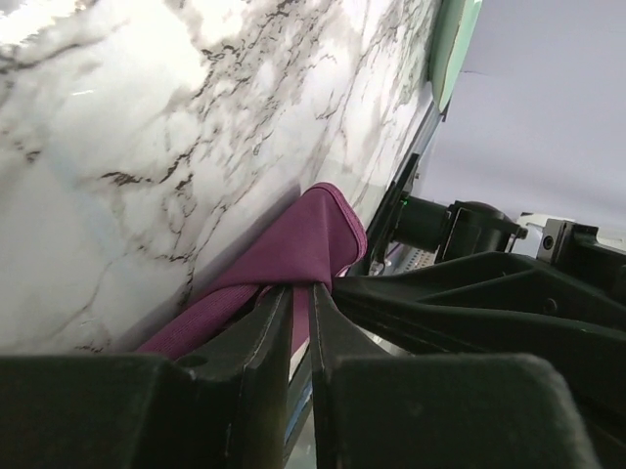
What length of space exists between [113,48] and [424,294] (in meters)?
0.125

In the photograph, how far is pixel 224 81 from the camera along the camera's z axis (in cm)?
10.5

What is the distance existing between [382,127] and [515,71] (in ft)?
1.388

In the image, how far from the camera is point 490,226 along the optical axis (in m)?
0.420

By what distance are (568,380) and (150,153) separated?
0.405 ft

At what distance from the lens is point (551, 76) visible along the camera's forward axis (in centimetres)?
57.6

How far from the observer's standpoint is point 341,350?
8.0cm

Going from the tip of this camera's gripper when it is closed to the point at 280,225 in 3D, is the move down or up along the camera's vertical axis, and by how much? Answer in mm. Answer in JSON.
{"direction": "up", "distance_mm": 24}

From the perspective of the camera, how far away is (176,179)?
0.101m

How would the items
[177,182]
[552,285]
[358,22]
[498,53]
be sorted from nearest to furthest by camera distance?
[177,182], [552,285], [358,22], [498,53]

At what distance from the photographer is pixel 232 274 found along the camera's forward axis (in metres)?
0.135

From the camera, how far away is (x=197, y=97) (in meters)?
0.098

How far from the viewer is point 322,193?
0.560 ft

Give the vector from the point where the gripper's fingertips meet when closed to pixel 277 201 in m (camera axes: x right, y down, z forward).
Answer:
(-0.010, -0.035, 0.016)

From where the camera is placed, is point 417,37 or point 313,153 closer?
point 313,153

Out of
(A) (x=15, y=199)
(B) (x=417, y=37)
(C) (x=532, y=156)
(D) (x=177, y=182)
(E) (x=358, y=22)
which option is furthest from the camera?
(C) (x=532, y=156)

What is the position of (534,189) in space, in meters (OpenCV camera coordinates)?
(0.410, -0.094, 0.712)

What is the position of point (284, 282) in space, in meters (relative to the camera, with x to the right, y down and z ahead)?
(-0.011, 0.015, 0.136)

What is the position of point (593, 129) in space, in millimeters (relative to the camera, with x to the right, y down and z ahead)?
(439, -174, 599)

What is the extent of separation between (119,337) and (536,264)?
148 millimetres

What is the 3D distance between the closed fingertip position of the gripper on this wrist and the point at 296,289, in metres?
0.008

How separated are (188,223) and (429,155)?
67.2cm

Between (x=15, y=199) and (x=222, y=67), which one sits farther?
(x=222, y=67)

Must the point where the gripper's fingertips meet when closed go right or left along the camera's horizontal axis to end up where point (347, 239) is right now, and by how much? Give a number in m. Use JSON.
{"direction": "right", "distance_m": 0.020}

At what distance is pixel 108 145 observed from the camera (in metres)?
0.078
